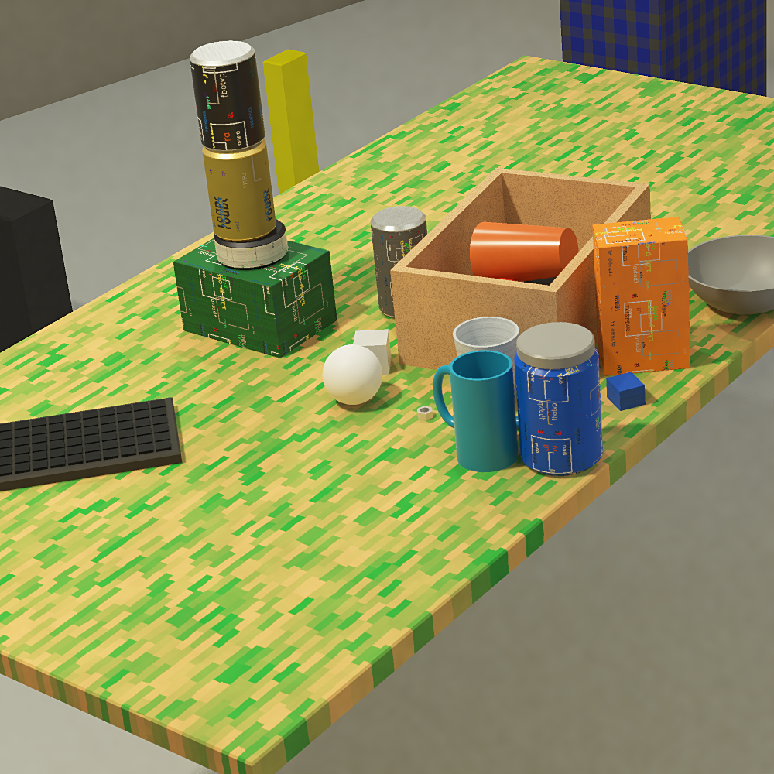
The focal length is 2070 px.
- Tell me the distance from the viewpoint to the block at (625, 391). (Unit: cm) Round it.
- 224 cm
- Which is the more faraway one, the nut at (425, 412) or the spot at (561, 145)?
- The spot at (561, 145)
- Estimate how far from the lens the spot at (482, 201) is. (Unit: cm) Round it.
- 251 cm
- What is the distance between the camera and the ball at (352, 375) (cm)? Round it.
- 227 cm
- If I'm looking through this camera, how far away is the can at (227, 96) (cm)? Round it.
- 233 cm
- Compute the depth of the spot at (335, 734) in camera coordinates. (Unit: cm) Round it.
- 312 cm
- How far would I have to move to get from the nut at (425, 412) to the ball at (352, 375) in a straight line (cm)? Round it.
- 9 cm
